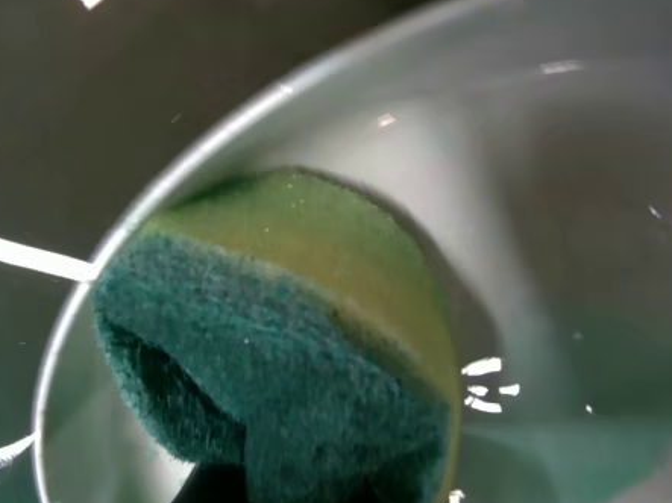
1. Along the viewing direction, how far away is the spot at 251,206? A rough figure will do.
7 cm
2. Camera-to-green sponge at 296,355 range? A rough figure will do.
7 cm
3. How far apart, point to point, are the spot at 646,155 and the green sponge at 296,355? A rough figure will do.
6 cm
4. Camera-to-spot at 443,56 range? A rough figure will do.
7 cm
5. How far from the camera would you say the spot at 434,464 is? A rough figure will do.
7 cm
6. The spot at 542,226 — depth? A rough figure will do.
8 cm
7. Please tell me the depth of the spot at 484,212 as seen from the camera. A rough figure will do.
8 cm
